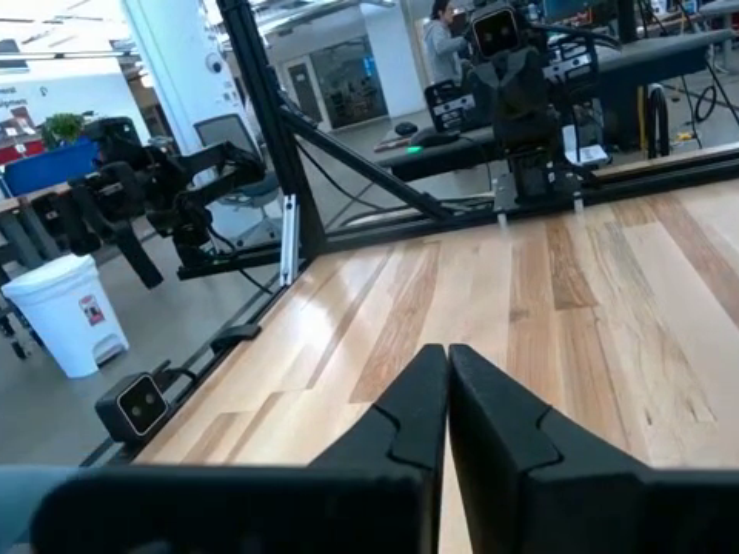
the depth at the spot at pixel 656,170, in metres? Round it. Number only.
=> 0.68
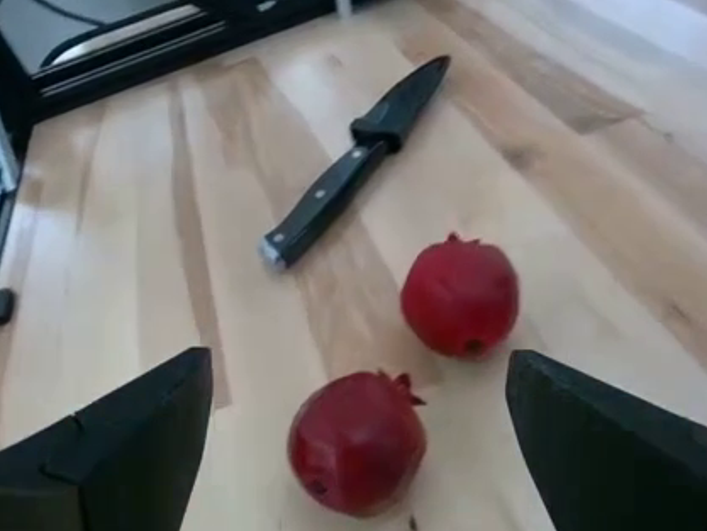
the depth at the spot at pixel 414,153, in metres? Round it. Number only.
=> 0.34
